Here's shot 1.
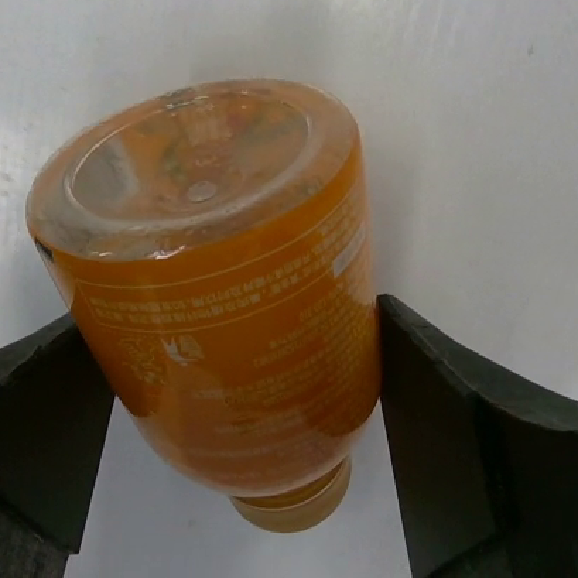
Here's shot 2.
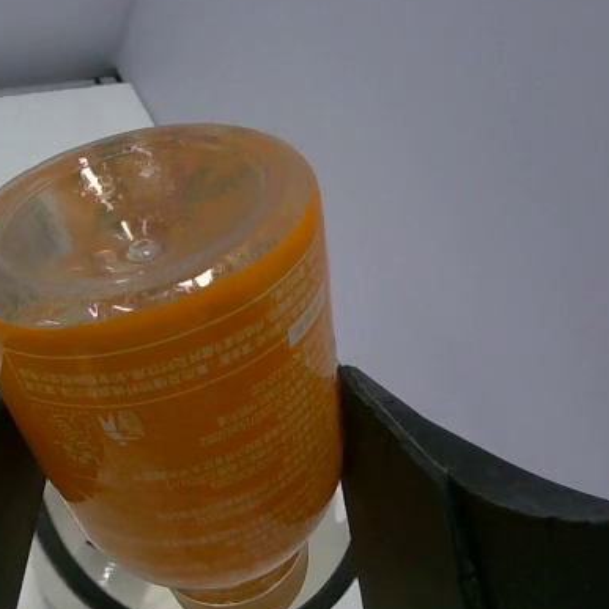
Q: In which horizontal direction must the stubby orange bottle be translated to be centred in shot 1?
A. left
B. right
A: B
